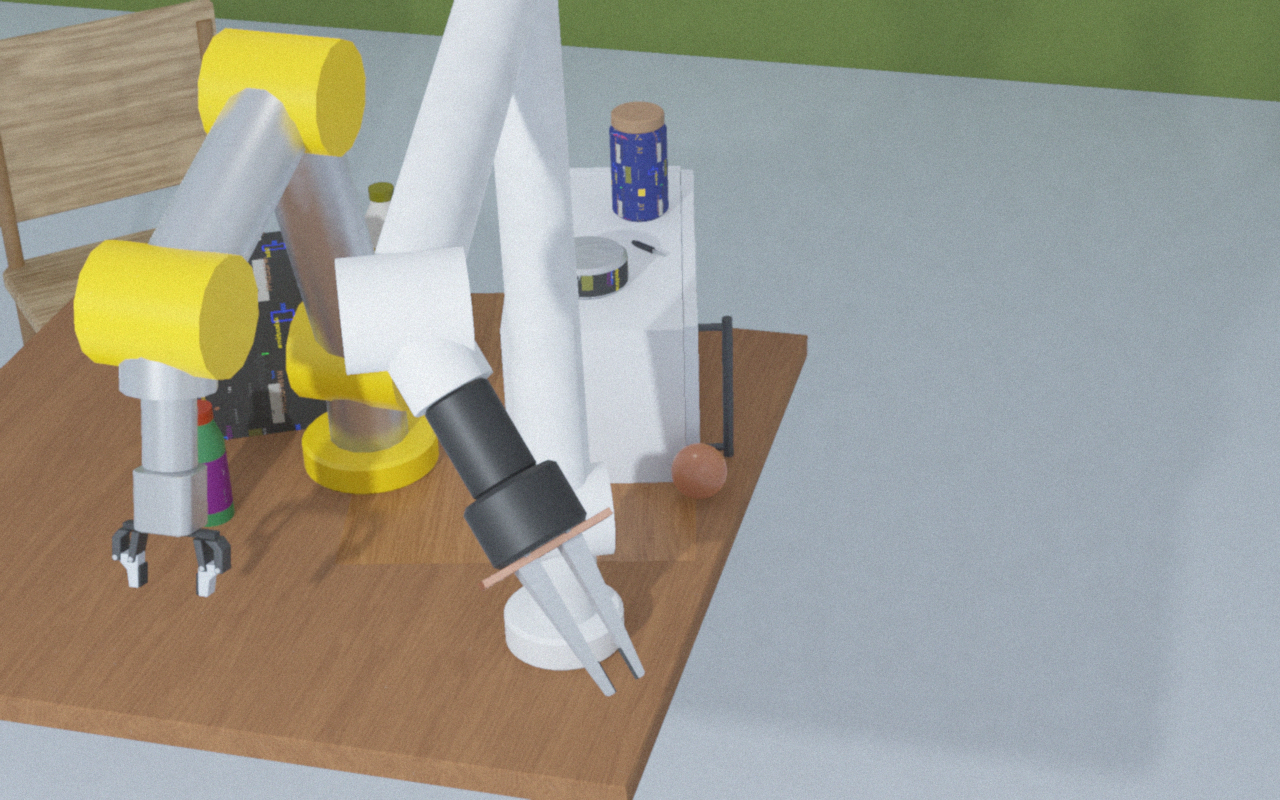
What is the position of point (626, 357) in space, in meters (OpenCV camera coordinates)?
(-0.014, -0.043, 2.216)

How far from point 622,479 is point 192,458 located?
528mm

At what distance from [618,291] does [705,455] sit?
19.4 centimetres

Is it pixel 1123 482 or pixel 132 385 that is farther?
pixel 1123 482

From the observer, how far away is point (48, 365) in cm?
254.5

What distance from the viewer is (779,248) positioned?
15.603 ft

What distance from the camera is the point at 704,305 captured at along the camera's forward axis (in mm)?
4539

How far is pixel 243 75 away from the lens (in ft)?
6.512

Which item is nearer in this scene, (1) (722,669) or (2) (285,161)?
(2) (285,161)

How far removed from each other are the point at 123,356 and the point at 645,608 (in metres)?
0.551

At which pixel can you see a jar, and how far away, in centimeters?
(639, 161), 237.2 centimeters

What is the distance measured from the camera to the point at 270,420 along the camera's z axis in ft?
7.836

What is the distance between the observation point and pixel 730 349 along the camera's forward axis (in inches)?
88.51

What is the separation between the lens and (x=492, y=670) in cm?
202.1

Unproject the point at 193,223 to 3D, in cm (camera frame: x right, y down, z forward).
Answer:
(-38.2, -15.1, 189.0)

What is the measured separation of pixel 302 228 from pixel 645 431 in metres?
0.412

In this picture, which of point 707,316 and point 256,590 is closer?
point 256,590

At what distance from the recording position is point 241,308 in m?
1.893
